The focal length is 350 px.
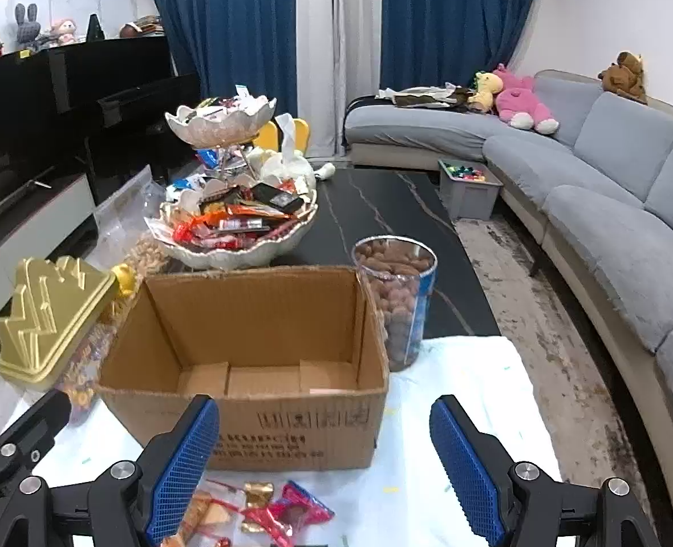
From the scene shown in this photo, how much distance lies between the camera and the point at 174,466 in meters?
0.071

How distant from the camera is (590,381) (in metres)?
0.841

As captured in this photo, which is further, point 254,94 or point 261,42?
point 254,94

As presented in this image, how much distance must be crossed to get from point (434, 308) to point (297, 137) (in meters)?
0.908

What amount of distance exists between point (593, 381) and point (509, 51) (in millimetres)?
2392

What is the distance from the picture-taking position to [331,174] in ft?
3.097

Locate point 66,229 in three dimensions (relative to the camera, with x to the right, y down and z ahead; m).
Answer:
(-1.221, -0.230, 1.251)

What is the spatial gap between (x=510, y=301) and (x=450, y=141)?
95.8cm

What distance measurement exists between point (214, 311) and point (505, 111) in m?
2.235

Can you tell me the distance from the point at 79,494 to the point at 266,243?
0.428 meters

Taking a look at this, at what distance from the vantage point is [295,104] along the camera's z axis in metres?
2.309

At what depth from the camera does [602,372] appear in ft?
2.833

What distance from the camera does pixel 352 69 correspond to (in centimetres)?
223.4

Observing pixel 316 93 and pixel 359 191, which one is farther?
pixel 316 93

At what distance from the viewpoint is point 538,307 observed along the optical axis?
1125mm

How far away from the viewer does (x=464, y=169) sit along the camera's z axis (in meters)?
1.707

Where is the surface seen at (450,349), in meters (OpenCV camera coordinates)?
(0.153, 0.100, 0.446)

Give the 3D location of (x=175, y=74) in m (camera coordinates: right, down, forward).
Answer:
(-1.233, -1.598, 2.244)

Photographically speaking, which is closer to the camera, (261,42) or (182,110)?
(182,110)

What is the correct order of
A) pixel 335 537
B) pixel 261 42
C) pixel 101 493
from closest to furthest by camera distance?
pixel 101 493 < pixel 335 537 < pixel 261 42

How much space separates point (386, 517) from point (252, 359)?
0.786ft

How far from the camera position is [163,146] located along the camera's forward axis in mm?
1775

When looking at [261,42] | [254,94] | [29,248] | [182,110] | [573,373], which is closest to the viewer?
[182,110]
